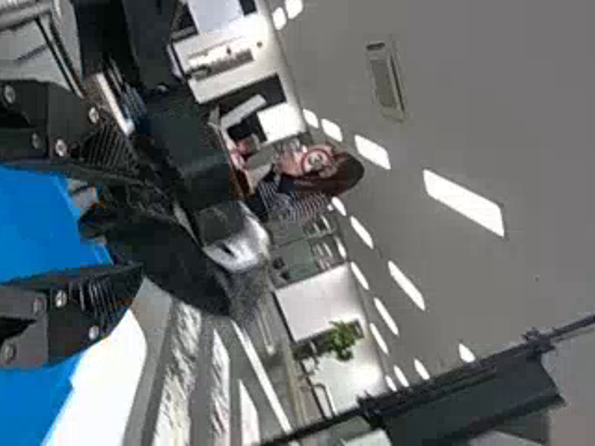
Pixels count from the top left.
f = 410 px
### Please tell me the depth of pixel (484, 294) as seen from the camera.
Roughly 3996 mm.

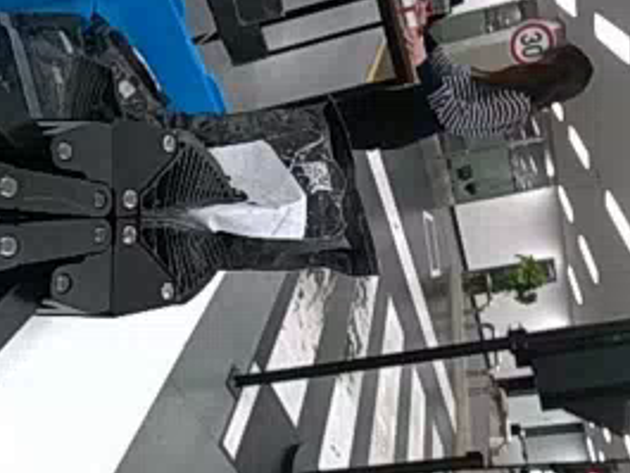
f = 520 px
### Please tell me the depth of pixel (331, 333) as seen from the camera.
Roughly 3321 mm.

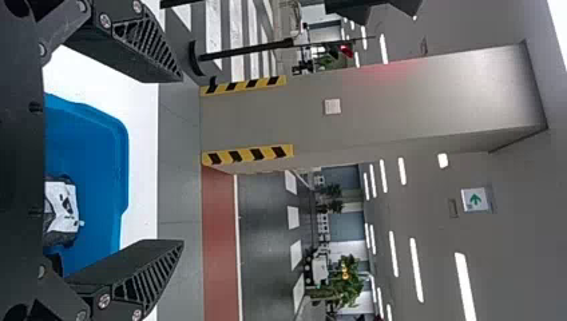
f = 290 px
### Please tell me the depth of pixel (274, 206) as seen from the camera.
Roughly 5593 mm.

